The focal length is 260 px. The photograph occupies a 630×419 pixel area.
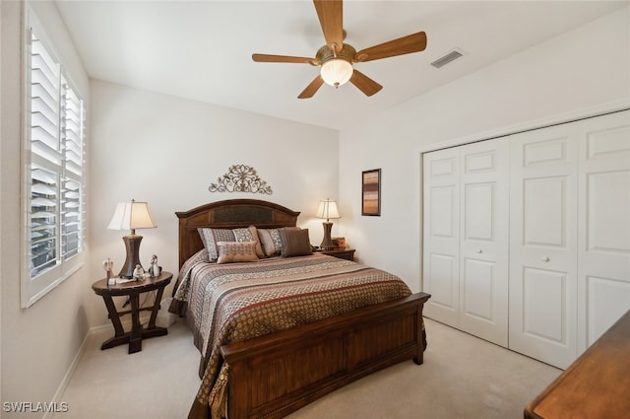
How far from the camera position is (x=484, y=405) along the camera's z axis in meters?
1.79

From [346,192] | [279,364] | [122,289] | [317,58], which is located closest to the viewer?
[279,364]

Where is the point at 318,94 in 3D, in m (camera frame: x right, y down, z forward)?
(0.04, -1.42, 3.22)

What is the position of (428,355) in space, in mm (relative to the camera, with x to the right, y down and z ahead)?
(1048, 1343, 2410)

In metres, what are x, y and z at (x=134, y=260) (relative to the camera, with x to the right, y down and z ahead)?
(-1.85, 0.52, 2.68)

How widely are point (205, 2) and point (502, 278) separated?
3.45 meters

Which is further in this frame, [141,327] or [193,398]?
[141,327]

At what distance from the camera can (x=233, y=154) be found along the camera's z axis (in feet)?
12.0

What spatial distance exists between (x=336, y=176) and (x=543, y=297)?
3.16m

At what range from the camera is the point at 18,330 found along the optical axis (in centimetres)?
127

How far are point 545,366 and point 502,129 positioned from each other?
2.14 metres

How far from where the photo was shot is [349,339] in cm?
193

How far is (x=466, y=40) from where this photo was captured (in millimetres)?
2234

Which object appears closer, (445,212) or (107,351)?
(107,351)

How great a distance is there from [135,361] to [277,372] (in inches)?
59.6

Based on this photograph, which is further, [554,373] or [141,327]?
[141,327]

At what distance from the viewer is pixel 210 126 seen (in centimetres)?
350

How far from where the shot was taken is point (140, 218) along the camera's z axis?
2623 mm

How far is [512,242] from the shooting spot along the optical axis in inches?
98.9

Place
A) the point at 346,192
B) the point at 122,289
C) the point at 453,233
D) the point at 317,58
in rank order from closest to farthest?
the point at 317,58
the point at 122,289
the point at 453,233
the point at 346,192

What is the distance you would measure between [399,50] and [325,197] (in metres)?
2.86

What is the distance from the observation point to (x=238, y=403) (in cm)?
150

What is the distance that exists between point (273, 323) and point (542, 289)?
2377mm
